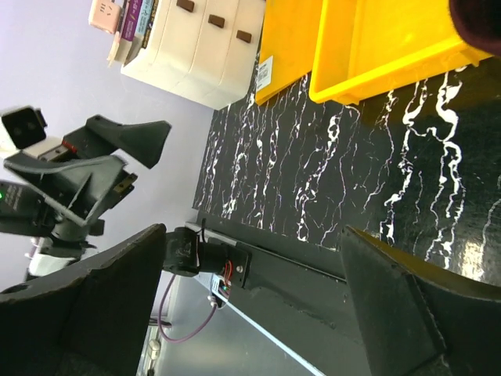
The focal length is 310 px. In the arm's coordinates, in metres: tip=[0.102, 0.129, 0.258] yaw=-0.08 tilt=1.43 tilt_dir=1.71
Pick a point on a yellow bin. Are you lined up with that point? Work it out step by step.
Yellow bin: pixel (381, 46)
Going straight down, the gripper lands at: (485, 276)
Gap right in the picture ≈ -0.031 m
Gap up in the picture ≈ 0.318 m
Picture right, in the arm's axes = (cos(yaw), sin(yaw)) = (cos(-0.08), sin(-0.08)) = (0.997, -0.080)
Picture up, in the arm's axes = (-sin(yaw), cos(yaw)) = (0.080, 0.997)
Move = gap right * picture right + gap up * picture up = -0.031 * (0.997, -0.080) + 0.318 * (0.080, 0.997) = (-0.005, 0.320) m
Goal = tip + move = (0.102, 0.129) + (-0.005, 0.320) = (0.097, 0.449) m
Length of the move = sqrt((-0.005)^2 + 0.320^2) = 0.320 m
Lined up (within 0.02 m)? 0.320 >= 0.02, so no
